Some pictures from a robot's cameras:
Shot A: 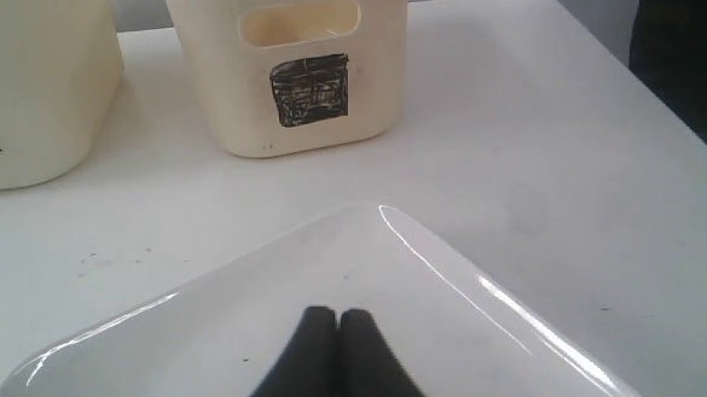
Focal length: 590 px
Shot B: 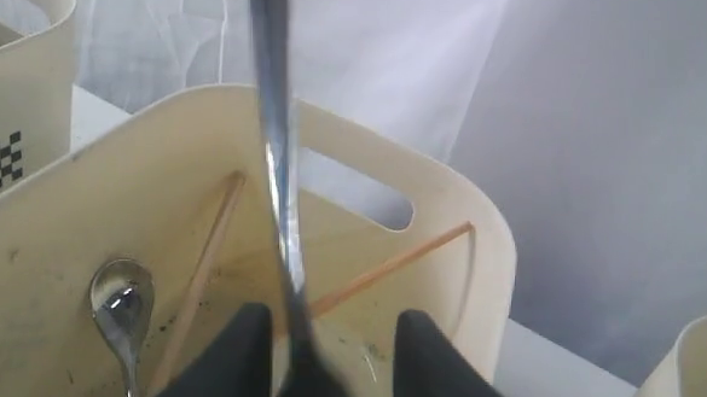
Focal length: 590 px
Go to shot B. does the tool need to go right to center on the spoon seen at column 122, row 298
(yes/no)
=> no
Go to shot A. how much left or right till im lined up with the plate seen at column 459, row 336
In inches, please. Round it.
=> 3 to the right
